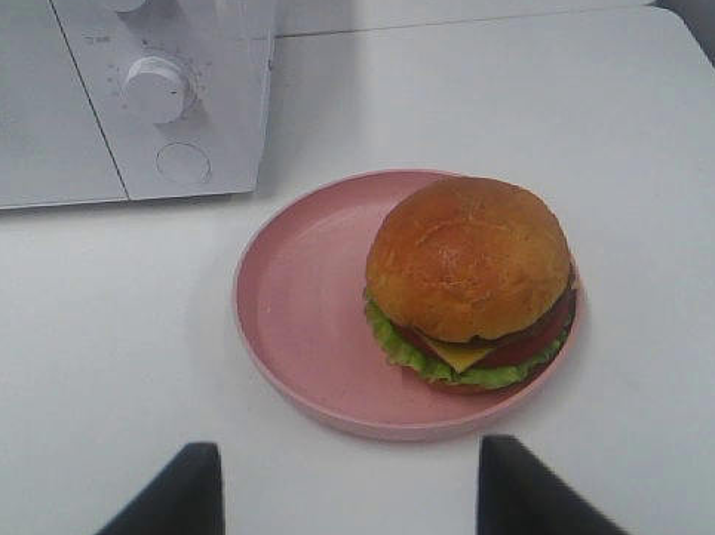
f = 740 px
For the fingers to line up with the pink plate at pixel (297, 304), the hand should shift 22 millimeters to the left.
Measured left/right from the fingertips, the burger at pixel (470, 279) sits 66 millimeters to the right.
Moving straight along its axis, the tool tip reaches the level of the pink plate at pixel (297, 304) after 332 millimeters.
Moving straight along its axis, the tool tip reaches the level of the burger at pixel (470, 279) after 233 millimeters.
